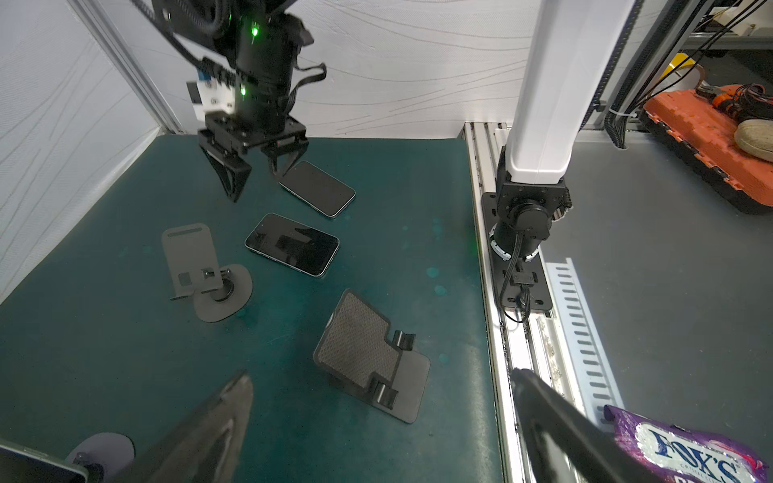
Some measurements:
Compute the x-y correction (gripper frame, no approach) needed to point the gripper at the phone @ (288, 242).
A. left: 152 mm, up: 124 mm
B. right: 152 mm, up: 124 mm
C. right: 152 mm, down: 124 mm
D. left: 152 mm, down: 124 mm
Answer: D
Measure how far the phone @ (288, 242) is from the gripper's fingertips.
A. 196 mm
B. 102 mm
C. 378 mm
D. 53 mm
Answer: C
